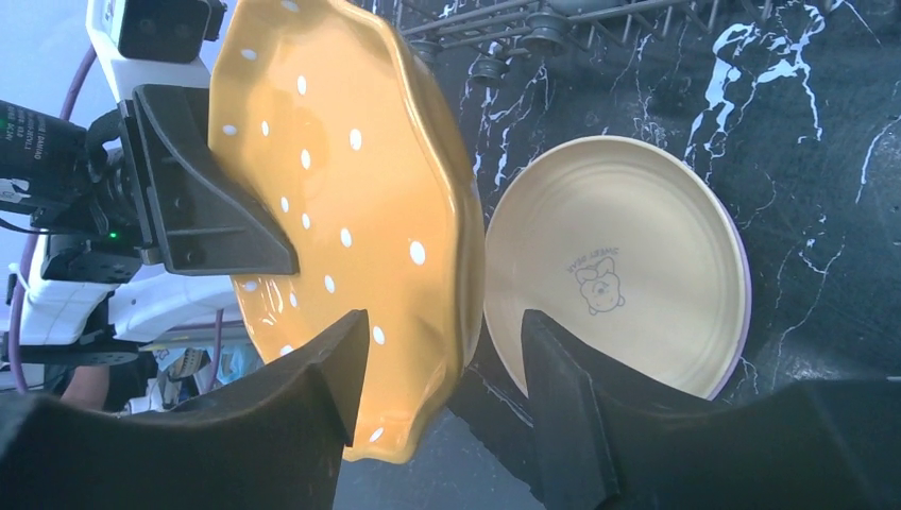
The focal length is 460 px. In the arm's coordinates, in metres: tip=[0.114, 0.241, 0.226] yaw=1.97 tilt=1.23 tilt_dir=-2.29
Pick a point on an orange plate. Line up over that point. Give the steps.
Orange plate: at (336, 138)
Spot straight below the gripper: (445, 318)
Offset right in the image ≈ -0.045 m
Offset up in the image ≈ 0.071 m
Image right, in the arm's axes = (cos(yaw), sin(yaw)) = (cos(1.97), sin(1.97)) = (-0.389, 0.921)
Image up, in the arm's axes = (-sin(yaw), cos(yaw)) = (-0.921, -0.389)
Move = offset right × image right + offset up × image up = -0.045 × (-0.389, 0.921) + 0.071 × (-0.921, -0.389) = (-0.048, -0.069) m
Target = tip + move = (0.114, 0.241) + (-0.048, -0.069) = (0.066, 0.172) m
Distance to move = √((-0.048)² + (-0.069)²) = 0.084 m
Lined up before moving (within 0.02 m)? 0.084 ≥ 0.02, so no
